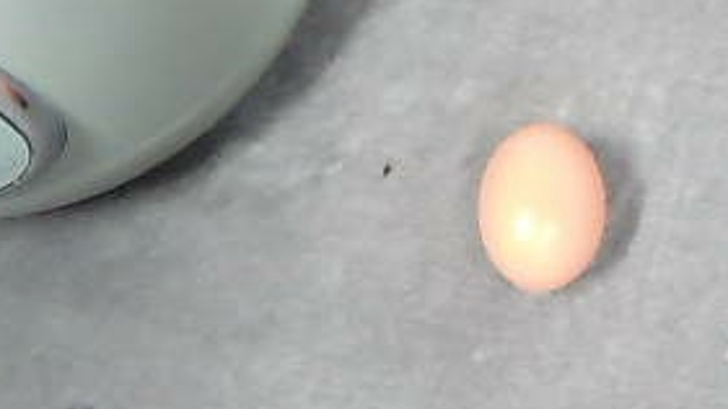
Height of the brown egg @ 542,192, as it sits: 37 mm
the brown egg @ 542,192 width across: 42 mm
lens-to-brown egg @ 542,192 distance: 374 mm
